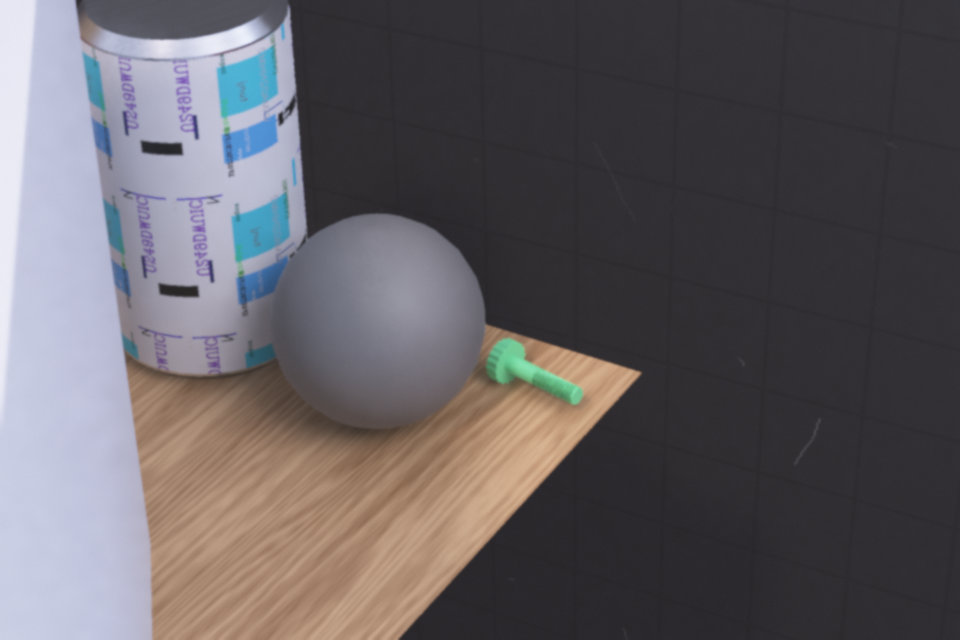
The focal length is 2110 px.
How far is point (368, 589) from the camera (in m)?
0.601
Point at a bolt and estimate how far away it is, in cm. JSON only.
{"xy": [514, 365], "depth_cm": 67.7}
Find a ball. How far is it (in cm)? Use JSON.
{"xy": [377, 321], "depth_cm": 62.3}
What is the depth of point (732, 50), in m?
0.780
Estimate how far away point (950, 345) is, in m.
0.800
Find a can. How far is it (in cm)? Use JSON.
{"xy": [196, 174], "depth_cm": 64.4}
